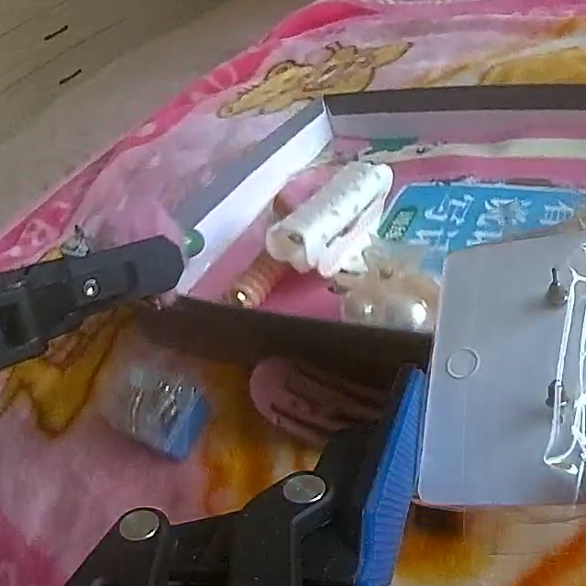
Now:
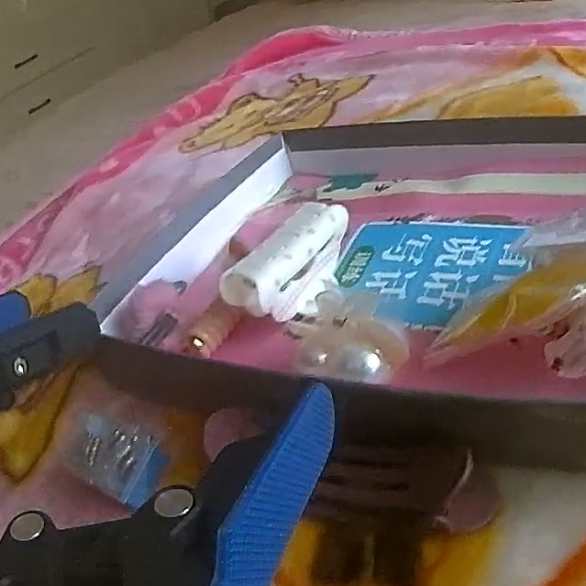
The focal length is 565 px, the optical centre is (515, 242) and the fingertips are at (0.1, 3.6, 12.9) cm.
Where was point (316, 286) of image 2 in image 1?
[362, 242]
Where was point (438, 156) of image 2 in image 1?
[478, 120]
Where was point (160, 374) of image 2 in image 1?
[203, 327]
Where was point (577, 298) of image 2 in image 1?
out of view
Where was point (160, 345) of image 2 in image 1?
[207, 297]
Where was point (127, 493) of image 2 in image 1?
[169, 443]
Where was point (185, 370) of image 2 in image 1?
[230, 322]
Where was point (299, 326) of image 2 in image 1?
[345, 279]
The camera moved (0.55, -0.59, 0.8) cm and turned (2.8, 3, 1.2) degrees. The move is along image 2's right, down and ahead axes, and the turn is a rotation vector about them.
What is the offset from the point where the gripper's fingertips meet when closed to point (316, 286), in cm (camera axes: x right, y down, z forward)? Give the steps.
Same point in image 1: (362, 242)
Lens distortion: too large to triangulate
Depth by eye ~ 26.6 cm
Right of the camera ~ -9.8 cm
Down from the camera ~ 2.2 cm
From the fingertips = (right, down, depth) - fingertips = (-9.8, 2.2, 26.6) - (0.1, 3.6, 12.9) = (-9.9, -1.4, 13.7) cm
Would the fingertips close on that exact spot? no
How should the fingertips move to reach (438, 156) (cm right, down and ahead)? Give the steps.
Same point in image 1: (478, 120)
Lens distortion: small
With the camera's turn undone = (478, 120) rotated by (-2.8, -3, -1.2) degrees = (446, 149)
Disparity in x = 446 - 438 = 8 px, too small to triangulate
Depth by eye ~ 37.1 cm
Right of the camera = (x - centre x) * depth / focal length = (438 - 515) * 37.1 / 565 = -5.1 cm
Down from the camera = (y - centre y) * depth / focal length = (156 - 242) * 37.1 / 565 = -5.6 cm
From the fingertips = (right, down, depth) - fingertips = (-5.1, -5.6, 37.1) - (0.1, 3.6, 12.9) = (-5.2, -9.2, 24.2) cm
Would the fingertips close on that exact spot? no
